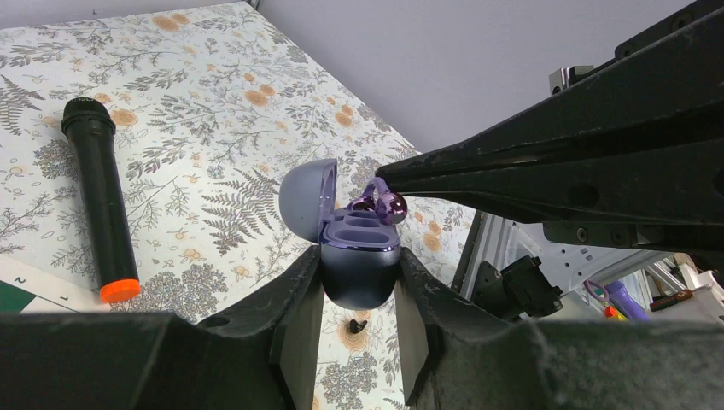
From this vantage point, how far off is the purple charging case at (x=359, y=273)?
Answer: In camera coordinates, the purple charging case at (x=359, y=273) has a depth of 11.7 centimeters.
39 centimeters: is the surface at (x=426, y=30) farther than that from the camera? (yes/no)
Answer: yes
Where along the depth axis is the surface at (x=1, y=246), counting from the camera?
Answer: The camera sees the surface at (x=1, y=246) at a depth of 33.3 centimeters.
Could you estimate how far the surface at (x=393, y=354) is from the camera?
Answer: The estimated depth of the surface at (x=393, y=354) from the camera is 48.8 centimeters.
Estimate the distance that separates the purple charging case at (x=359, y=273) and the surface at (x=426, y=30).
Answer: The straight-line distance between the purple charging case at (x=359, y=273) and the surface at (x=426, y=30) is 73.9 centimeters.
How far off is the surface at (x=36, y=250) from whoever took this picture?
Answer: From the lens, the surface at (x=36, y=250) is about 34.4 centimeters away.
